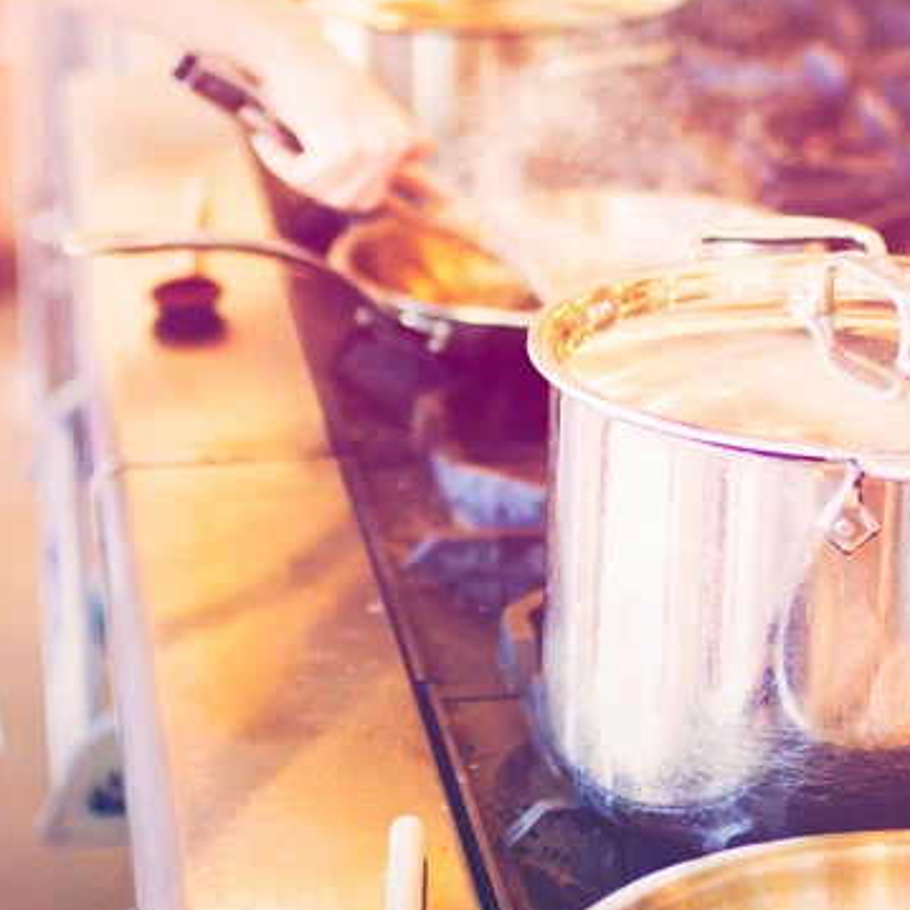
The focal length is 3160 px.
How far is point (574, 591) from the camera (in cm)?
166.1
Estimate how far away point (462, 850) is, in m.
1.68
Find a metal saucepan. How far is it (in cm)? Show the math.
Position in the image: (455, 267)
Edges: (74, 257), (749, 216)
Apparent size = √((749 - 74)² + (257 - 216)²) = 676 px
True size ≈ 46.0 cm
Distance = focal length × true size / apparent size = 3160 × 46.0 / 676 = 215.0 cm
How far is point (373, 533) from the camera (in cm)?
195.2
